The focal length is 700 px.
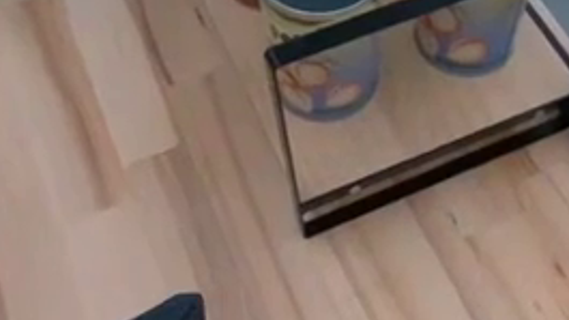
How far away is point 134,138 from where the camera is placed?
19.51 inches

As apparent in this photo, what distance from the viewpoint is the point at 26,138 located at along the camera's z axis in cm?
50.3

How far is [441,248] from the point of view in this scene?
43.5 cm

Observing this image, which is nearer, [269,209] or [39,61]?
[269,209]

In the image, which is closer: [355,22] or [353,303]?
[355,22]

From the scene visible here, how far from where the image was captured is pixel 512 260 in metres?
0.427

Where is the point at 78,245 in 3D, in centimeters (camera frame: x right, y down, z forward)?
(-13.0, 5.6, 45.9)

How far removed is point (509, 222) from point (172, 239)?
21.8 cm

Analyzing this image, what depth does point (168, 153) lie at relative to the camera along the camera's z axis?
0.487 metres

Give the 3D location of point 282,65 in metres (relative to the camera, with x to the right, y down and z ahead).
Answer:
(0.000, -0.038, 0.292)

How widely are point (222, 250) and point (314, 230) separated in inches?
2.35

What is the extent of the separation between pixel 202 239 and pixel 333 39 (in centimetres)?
20.1

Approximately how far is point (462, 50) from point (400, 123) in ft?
0.193

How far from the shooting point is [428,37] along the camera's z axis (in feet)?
1.420

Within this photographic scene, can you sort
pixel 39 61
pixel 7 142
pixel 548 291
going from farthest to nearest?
pixel 39 61, pixel 7 142, pixel 548 291

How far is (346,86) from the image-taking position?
16.16 inches

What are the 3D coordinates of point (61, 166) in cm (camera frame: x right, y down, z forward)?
(-14.9, 0.5, 48.9)

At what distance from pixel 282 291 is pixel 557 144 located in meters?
0.213

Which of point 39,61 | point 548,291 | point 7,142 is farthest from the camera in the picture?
point 39,61

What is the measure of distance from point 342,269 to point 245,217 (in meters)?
0.072

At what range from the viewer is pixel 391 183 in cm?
45.3

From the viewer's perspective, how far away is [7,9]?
565mm
